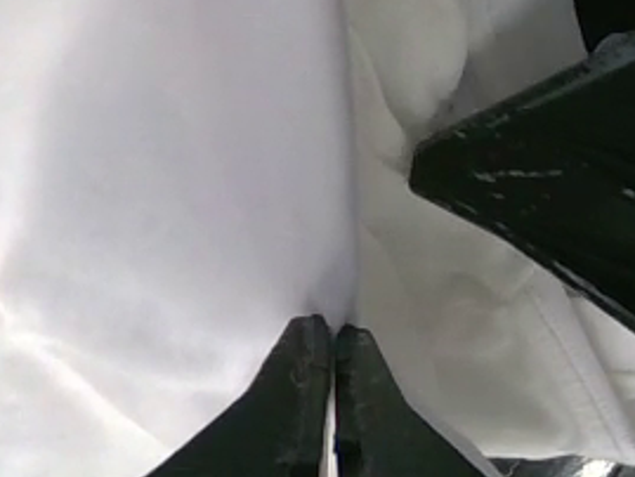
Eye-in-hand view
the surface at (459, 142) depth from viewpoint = 20.0cm.
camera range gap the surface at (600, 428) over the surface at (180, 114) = 4.1cm.
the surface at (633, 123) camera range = 16.9cm.
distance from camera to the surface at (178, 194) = 20.7cm.
